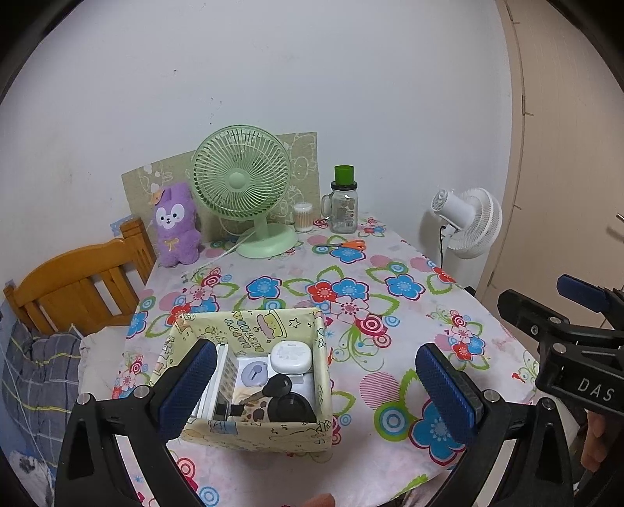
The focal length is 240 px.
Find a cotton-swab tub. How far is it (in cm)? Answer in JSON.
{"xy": [303, 217], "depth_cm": 67.2}
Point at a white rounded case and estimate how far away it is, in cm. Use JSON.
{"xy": [291, 355], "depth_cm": 28.3}
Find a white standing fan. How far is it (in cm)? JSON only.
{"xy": [468, 218], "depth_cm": 72.0}
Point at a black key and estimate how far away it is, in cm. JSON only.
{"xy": [277, 386], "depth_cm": 26.5}
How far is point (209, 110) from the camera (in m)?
0.491
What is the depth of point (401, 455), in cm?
20.7
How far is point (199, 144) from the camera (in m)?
0.534
